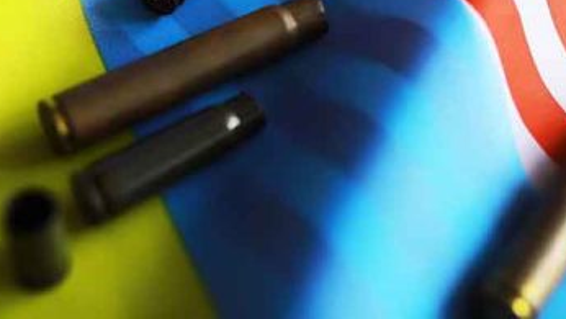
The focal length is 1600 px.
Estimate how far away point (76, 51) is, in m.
0.330
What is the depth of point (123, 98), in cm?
31.3
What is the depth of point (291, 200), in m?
0.307
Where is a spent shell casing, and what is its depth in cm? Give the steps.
Pixel: (179, 74)
Edge pixels: (44, 133), (323, 8)
Apparent size = √((323 − 44)² + (133 − 8)²) = 306 px
Physical size ≈ 6.1 cm
Depth = focal length × physical size ÷ apparent size = 1600 × 6.1 ÷ 306 = 31.9 cm
